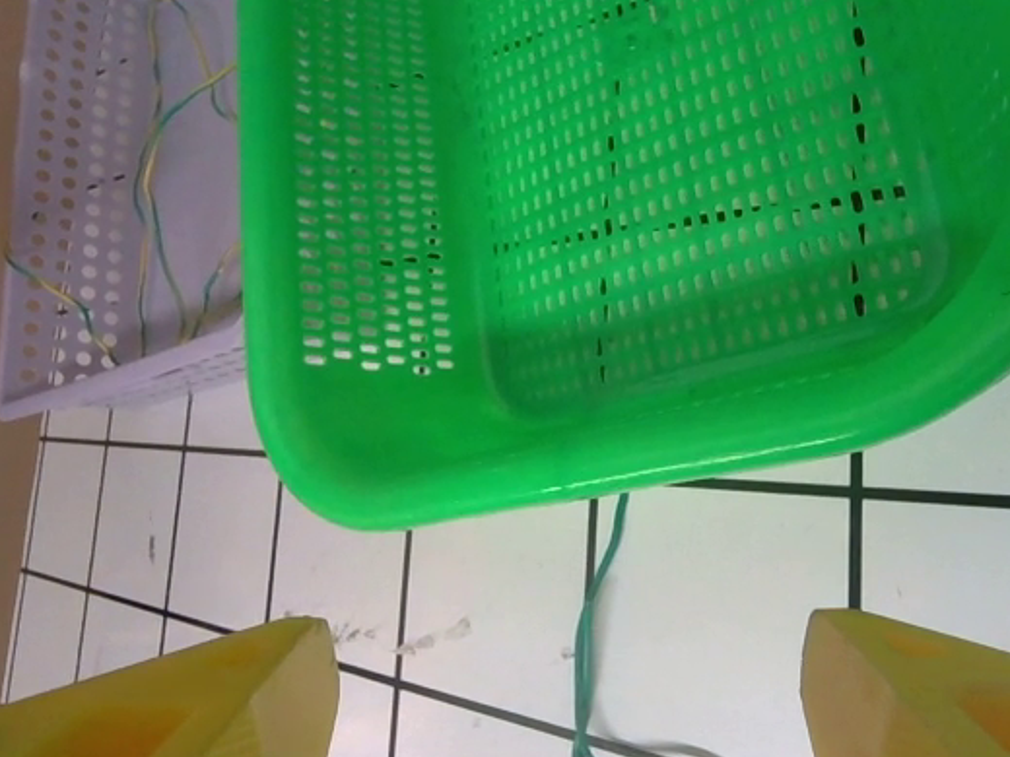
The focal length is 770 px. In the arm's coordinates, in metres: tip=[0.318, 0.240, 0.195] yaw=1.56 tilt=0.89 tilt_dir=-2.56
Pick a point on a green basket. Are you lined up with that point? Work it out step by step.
Green basket: at (707, 422)
Going straight down, the gripper lands at: (899, 587)
Gap right in the image ≈ -0.017 m
Gap up in the image ≈ 0.041 m
Image right, in the arm's axes = (cos(yaw), sin(yaw)) = (cos(1.56), sin(1.56)) = (0.011, 1.000)
Image up, in the arm's axes = (-sin(yaw), cos(yaw)) = (-1.000, 0.011)
Move = gap right * image right + gap up * image up = -0.017 * (0.011, 1.000) + 0.041 * (-1.000, 0.011) = (-0.041, -0.017) m
New position = tip + move = (0.318, 0.240) + (-0.041, -0.017) = (0.277, 0.223) m
Distance to move = sqrt((-0.041)^2 + (-0.017)^2) = 0.044 m
Lined up (within 0.02 m)? 0.044 >= 0.02, so no
